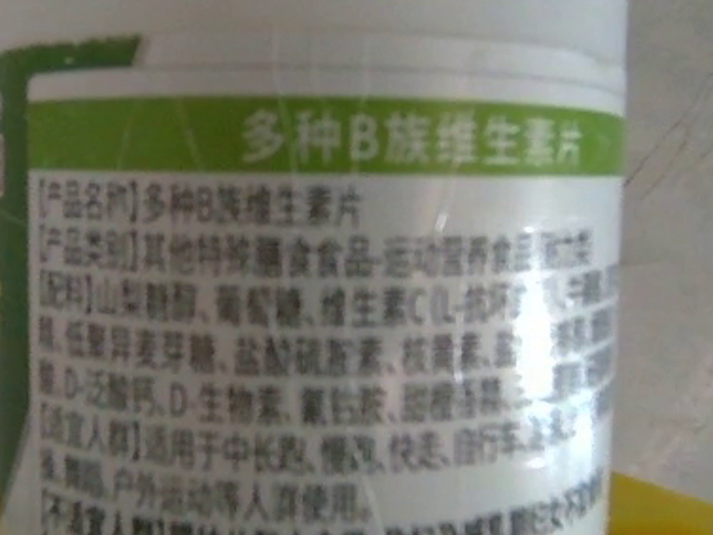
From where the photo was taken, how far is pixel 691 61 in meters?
0.154

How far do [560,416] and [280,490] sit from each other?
0.066 feet

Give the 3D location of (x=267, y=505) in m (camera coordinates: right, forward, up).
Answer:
(-0.005, 0.041, -0.013)

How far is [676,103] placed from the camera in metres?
0.153

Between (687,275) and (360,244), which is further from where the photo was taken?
(687,275)

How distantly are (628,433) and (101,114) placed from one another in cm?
13.4

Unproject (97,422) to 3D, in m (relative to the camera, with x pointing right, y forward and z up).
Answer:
(-0.015, 0.042, -0.009)

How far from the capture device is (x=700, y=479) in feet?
0.493

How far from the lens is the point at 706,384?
0.496 ft

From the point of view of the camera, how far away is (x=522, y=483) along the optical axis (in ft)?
0.159

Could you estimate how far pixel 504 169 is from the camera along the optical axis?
0.147 feet

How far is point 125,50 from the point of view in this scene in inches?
1.53

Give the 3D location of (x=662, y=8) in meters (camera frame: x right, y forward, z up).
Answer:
(0.063, 0.154, 0.053)

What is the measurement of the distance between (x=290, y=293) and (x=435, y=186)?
0.010 metres

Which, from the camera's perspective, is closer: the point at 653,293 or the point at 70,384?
the point at 70,384

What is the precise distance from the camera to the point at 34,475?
0.149 feet

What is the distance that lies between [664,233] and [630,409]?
0.035m

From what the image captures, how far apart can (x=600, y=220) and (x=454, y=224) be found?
15 millimetres

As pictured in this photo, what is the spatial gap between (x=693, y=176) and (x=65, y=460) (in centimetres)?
14.1

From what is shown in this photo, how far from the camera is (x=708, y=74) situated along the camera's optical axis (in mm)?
154

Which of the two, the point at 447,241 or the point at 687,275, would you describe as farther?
the point at 687,275
